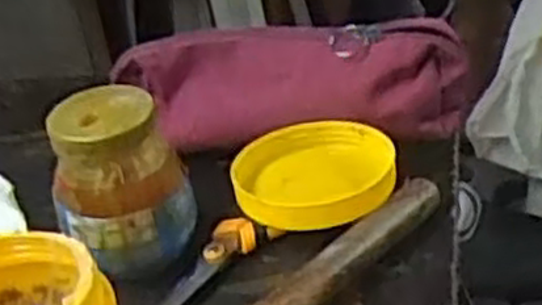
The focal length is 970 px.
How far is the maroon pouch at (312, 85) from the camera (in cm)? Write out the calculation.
Edges: (111, 78), (468, 60)
Physical size ≈ 22.8 cm
Size in the image = √((468 − 111)² + (78 − 60)²) = 357 px
Distance from the camera = focal length × physical size ÷ size in the image = 970 × 22.8 ÷ 357 = 61.9 cm
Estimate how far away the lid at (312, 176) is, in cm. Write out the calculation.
Edges: (232, 186), (396, 166)
Physical size ≈ 9.8 cm
Size in the image = √((396 − 232)² + (186 − 166)²) = 165 px
Distance from the camera = focal length × physical size ÷ size in the image = 970 × 9.8 ÷ 165 = 57.6 cm
